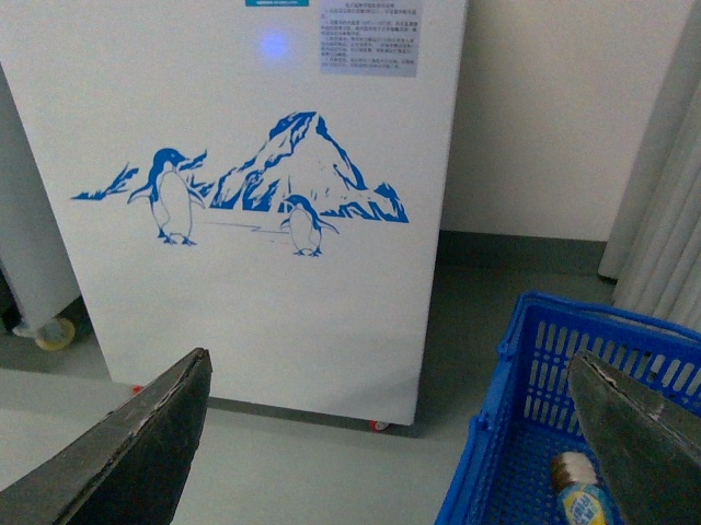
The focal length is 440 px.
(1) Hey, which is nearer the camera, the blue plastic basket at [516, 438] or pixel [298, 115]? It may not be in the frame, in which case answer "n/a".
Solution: pixel [298, 115]
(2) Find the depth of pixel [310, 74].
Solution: 0.459 m
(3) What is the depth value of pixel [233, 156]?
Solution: 0.516 m
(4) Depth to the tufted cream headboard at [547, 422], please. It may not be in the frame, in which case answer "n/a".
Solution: n/a
